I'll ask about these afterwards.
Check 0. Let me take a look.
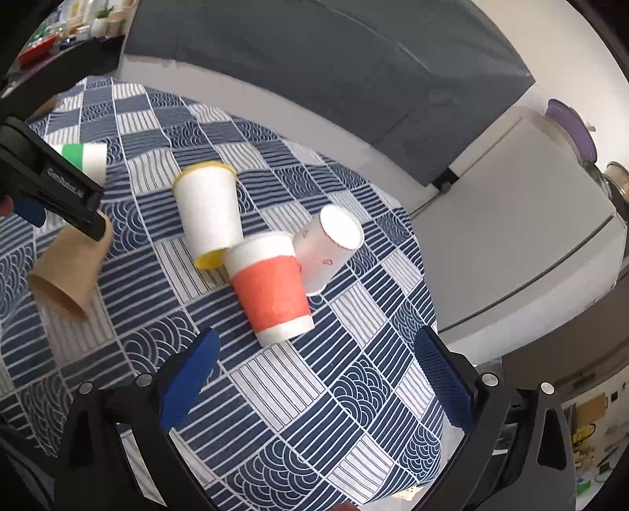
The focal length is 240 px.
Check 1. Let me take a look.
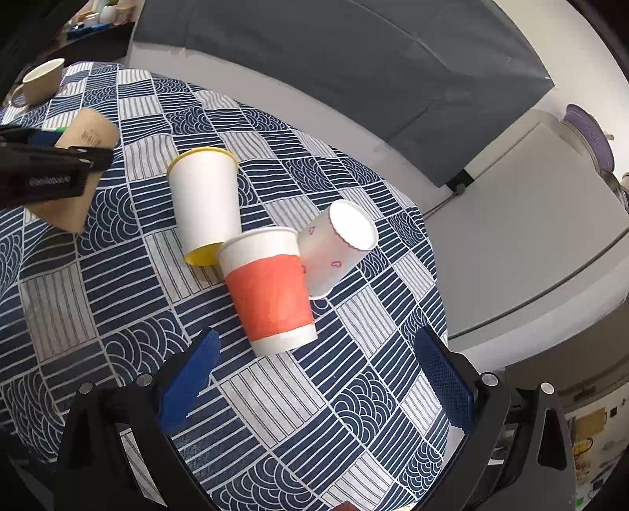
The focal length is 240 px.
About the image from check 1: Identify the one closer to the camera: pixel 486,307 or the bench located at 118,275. Closer: the bench located at 118,275
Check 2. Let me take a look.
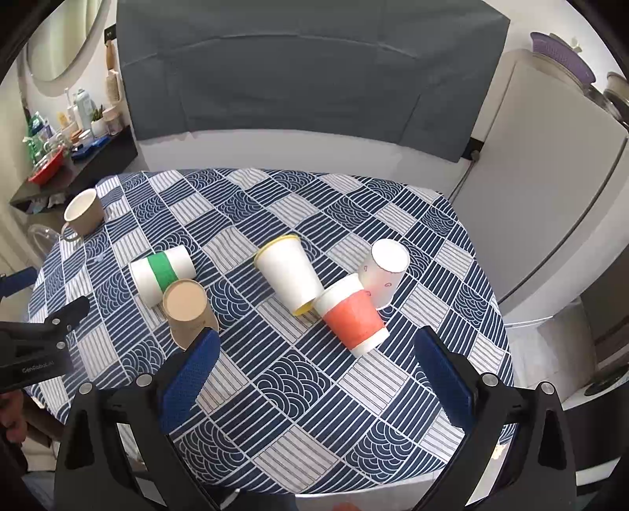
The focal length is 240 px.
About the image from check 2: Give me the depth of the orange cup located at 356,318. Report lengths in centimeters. The orange cup located at 356,318 sits about 27.1cm away.
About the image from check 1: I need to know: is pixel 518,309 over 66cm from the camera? no
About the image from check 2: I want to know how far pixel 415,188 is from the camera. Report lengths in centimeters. Depth: 53.4cm.
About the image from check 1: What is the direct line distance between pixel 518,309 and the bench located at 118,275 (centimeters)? Roughly 70.5cm in a straight line.
